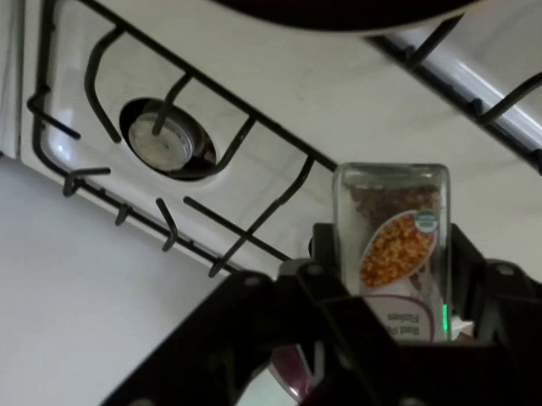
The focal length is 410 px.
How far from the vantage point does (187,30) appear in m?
0.297

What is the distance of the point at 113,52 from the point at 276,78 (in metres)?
0.136

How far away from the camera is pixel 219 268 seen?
0.482 metres

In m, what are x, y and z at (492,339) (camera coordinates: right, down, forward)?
(0.056, 0.035, 0.100)

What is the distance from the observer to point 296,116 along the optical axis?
1.037 feet

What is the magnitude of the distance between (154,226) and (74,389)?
18.4cm

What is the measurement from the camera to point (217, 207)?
43.2 cm

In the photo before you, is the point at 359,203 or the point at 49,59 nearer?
the point at 359,203

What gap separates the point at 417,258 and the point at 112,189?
15.69 inches

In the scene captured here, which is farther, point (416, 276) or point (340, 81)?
point (340, 81)

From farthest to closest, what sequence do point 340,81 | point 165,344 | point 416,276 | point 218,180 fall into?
point 218,180, point 340,81, point 416,276, point 165,344

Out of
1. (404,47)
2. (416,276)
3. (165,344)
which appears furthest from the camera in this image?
(404,47)

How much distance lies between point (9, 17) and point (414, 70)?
0.304 metres

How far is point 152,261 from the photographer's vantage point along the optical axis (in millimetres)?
510

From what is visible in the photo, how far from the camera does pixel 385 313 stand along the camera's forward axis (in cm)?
14.6

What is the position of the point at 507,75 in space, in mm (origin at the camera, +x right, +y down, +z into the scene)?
(145, -78, 244)

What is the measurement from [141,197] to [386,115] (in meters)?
0.288

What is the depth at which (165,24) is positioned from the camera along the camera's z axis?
299mm

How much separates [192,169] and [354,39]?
0.681 ft

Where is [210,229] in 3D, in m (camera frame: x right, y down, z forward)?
(-0.065, 0.029, 0.462)

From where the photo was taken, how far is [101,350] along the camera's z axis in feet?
1.514

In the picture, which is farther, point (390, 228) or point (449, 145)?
point (449, 145)

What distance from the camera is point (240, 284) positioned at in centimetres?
11.7
